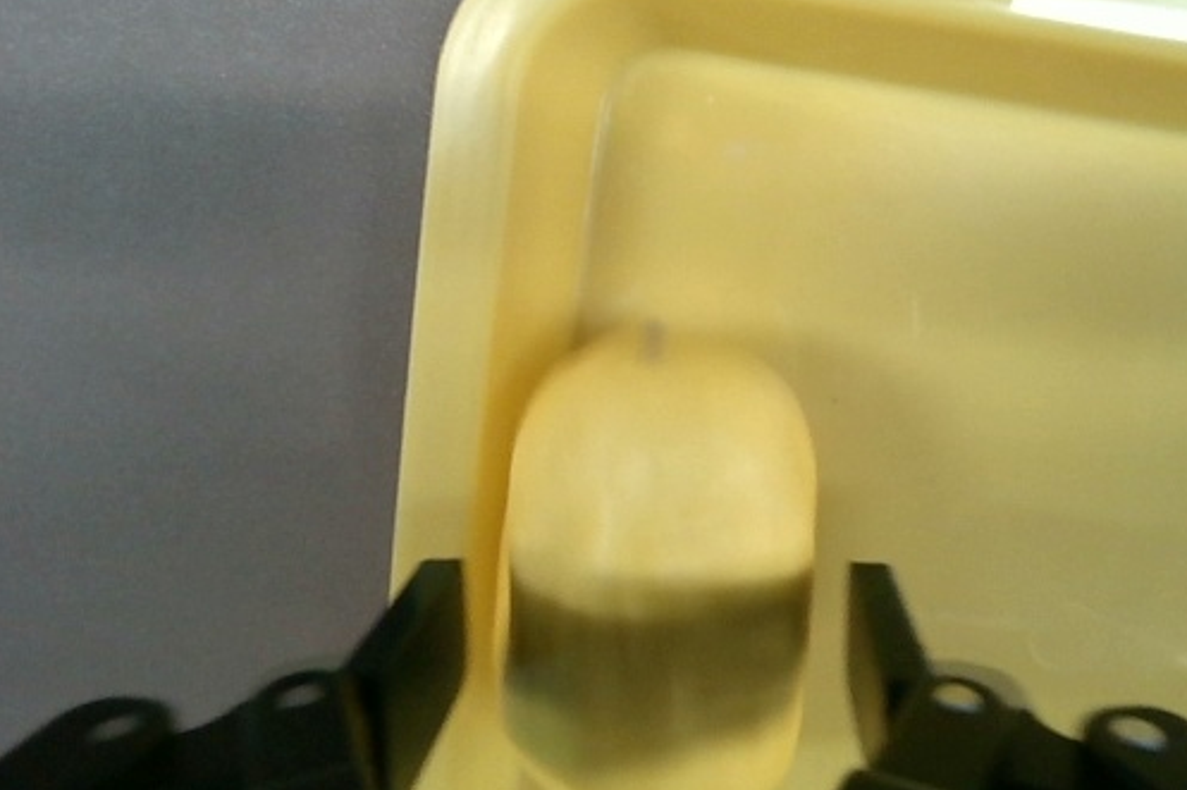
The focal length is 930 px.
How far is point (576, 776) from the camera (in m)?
0.159
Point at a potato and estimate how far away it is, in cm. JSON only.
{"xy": [657, 583], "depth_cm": 15.3}
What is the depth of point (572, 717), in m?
0.158
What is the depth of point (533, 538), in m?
0.160
